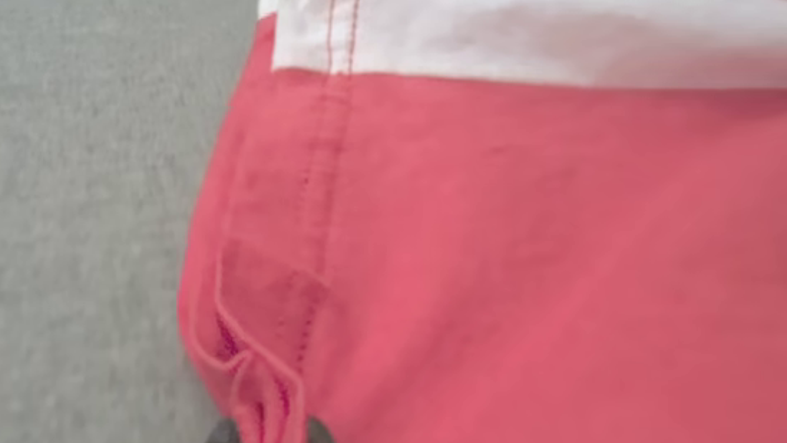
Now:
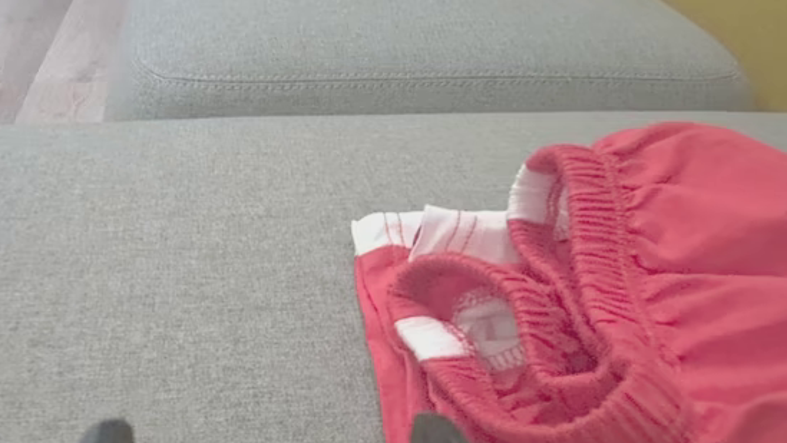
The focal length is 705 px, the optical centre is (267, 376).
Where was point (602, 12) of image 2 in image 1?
out of view
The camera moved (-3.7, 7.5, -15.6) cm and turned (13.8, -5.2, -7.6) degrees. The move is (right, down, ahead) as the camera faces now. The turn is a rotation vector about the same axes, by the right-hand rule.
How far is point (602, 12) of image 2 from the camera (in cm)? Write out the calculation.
Match in image 1: out of view, so can't triangulate
Depth by eye ~ 61.6 cm
